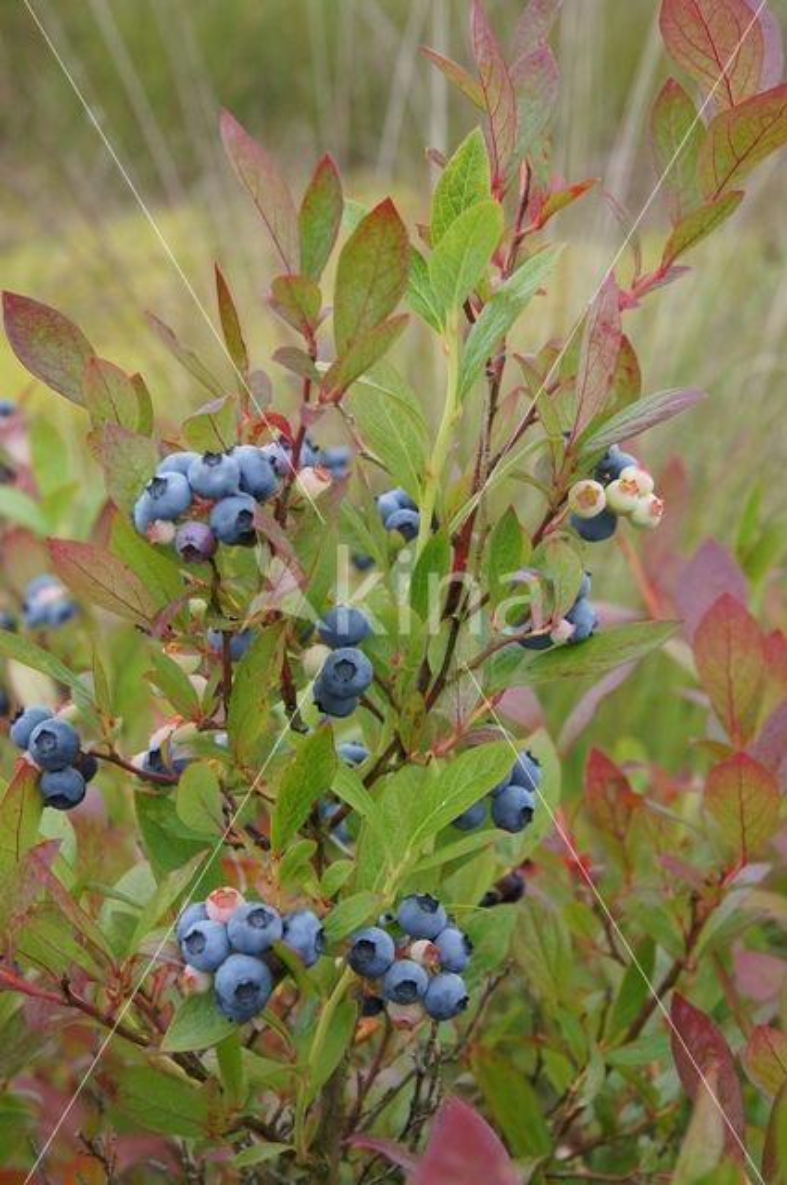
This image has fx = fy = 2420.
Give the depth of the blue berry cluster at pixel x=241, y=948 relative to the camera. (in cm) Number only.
46.6
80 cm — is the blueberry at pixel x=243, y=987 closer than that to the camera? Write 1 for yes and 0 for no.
1
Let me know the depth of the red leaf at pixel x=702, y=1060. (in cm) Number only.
50.5
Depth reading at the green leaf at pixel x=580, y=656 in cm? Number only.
50.3
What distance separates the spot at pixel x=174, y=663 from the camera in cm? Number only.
49.3
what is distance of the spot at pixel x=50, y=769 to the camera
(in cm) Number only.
49.2
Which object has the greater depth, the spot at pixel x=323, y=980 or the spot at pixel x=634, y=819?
spot at pixel x=634, y=819
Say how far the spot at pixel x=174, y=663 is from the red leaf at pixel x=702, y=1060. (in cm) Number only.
13.8
